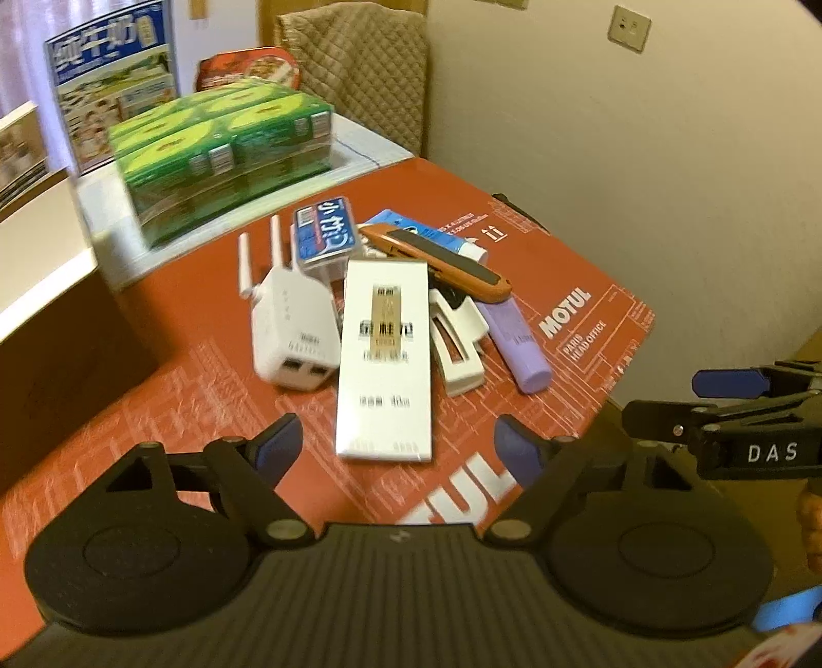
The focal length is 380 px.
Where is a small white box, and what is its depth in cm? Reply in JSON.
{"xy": [384, 395], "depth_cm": 23.7}
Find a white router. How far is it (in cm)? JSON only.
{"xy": [295, 335], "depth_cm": 25.5}
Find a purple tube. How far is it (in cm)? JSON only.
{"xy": [518, 346], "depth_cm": 29.4}
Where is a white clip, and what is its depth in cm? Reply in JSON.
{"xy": [466, 326], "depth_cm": 30.0}
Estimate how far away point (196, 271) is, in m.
0.355
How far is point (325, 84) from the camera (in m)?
0.722
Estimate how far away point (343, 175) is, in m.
0.482
